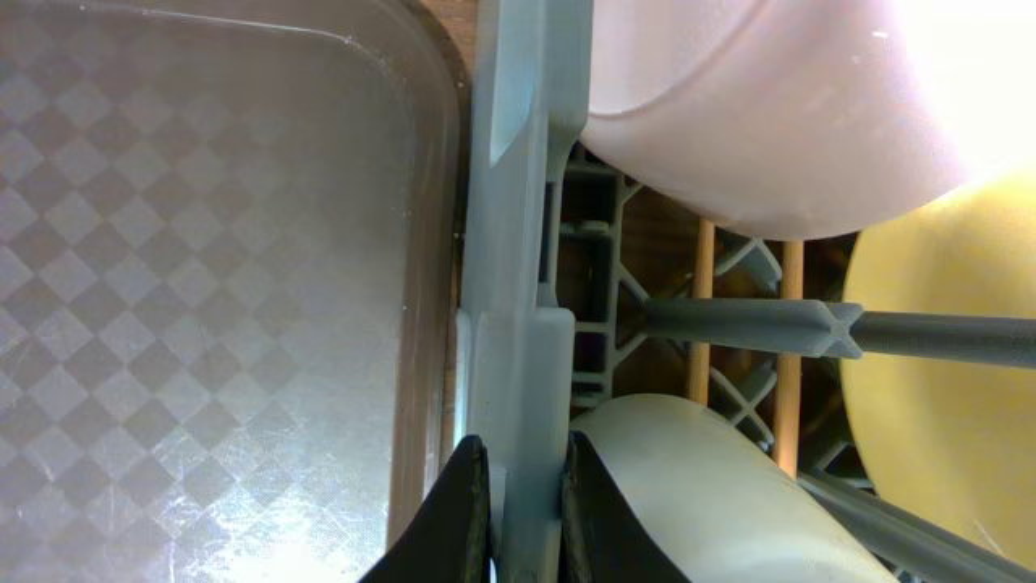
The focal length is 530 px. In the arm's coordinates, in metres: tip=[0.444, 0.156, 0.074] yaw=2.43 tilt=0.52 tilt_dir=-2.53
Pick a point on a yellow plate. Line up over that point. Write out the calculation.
Yellow plate: at (944, 261)
Spot straight below the gripper: (512, 482)
Offset right in the image ≈ 0.148 m
Offset up in the image ≈ 0.051 m
Image right, in the arm's axes = (cos(yaw), sin(yaw)) = (cos(2.43), sin(2.43)) = (-0.757, 0.653)
Image up, in the arm's axes = (-sin(yaw), cos(yaw)) = (-0.653, -0.757)
Move = offset right × image right + offset up × image up = 0.148 × (-0.757, 0.653) + 0.051 × (-0.653, -0.757) = (-0.145, 0.058) m
Goal = tip + move = (0.444, 0.156) + (-0.145, 0.058) = (0.299, 0.214) m
Distance to move = √((-0.145)² + 0.058²) = 0.156 m
Lined up before the move (within 0.02 m)? 0.156 ≥ 0.02, so no
